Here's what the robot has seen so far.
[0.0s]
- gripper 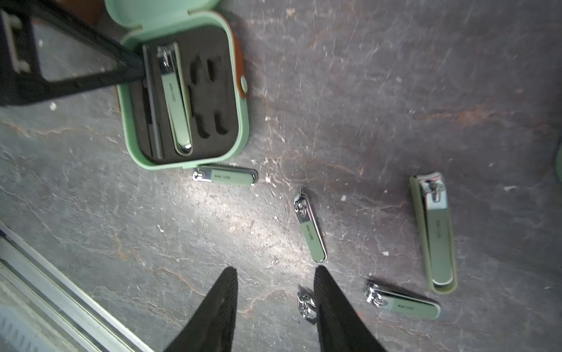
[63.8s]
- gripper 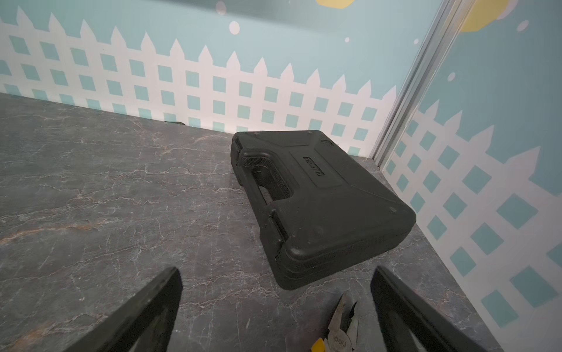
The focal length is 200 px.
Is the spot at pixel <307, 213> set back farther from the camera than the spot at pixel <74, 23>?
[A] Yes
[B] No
B
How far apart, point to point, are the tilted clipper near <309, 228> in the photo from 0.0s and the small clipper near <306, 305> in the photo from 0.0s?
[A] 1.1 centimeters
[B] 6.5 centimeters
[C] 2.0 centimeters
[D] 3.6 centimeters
B
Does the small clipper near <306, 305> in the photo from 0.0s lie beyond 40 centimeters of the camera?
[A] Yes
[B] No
B
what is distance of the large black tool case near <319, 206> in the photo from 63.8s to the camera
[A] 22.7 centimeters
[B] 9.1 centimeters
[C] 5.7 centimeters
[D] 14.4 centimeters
A
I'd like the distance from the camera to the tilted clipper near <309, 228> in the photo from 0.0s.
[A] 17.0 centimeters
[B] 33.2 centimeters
A
